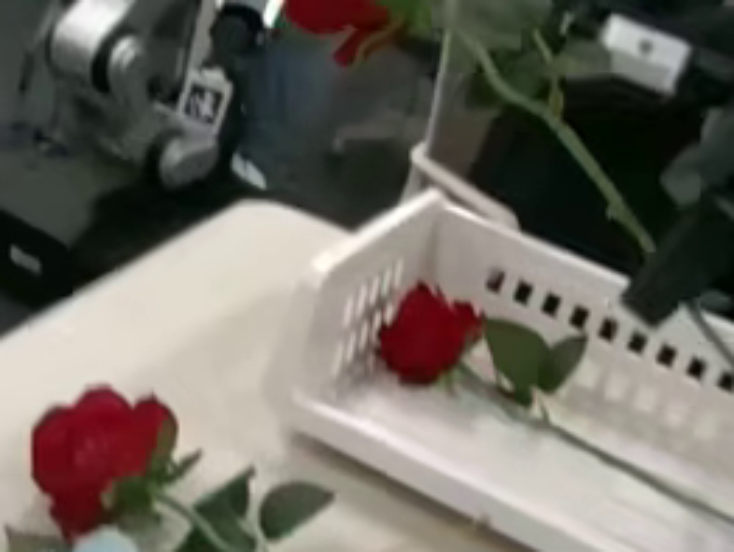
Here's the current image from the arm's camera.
Question: How wide should I open the fingers to get around the red flower located at (424, 337)? Report lengths in mm. Roughly is fine. Say it as you would aloud.
Answer: Fifty-eight millimetres.

Question: What's the camera depth reading for the red flower located at (424, 337)? Report lengths in mm. Roughly is fine. Say it as you would aloud.
Answer: Eight hundred twenty-five millimetres.

